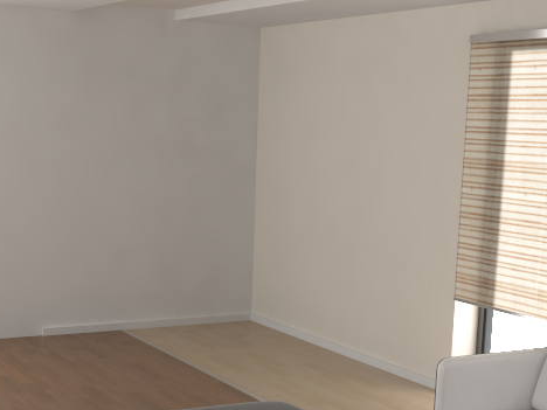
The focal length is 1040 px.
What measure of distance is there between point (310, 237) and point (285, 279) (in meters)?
0.52

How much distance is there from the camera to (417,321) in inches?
279

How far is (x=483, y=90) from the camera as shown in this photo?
6492 millimetres

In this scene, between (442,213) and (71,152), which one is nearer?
(442,213)

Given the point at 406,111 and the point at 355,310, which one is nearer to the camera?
the point at 406,111

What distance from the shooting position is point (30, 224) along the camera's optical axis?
804 cm

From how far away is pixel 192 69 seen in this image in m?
8.62

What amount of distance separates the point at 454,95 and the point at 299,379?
215 centimetres

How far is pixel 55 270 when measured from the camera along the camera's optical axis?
8171mm

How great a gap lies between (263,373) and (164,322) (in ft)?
5.66

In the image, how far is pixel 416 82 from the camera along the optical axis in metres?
7.09

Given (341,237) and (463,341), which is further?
(341,237)

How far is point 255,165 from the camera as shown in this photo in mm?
9000

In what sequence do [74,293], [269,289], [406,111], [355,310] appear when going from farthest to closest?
[269,289]
[74,293]
[355,310]
[406,111]

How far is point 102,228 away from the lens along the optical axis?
8.34 meters

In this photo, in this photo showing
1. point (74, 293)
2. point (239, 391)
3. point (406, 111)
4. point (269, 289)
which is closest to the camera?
point (239, 391)

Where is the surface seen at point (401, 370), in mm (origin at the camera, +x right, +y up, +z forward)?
(898, -1163, 7204)

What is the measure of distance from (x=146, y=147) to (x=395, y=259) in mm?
2386

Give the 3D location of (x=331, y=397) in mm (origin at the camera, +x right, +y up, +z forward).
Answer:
(372, -1238, 6581)

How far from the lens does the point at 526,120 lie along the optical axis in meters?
6.17

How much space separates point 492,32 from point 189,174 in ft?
10.3

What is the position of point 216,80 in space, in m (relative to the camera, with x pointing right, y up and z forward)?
(-0.47, 1.03, 8.75)

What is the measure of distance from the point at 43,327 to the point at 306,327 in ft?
6.88
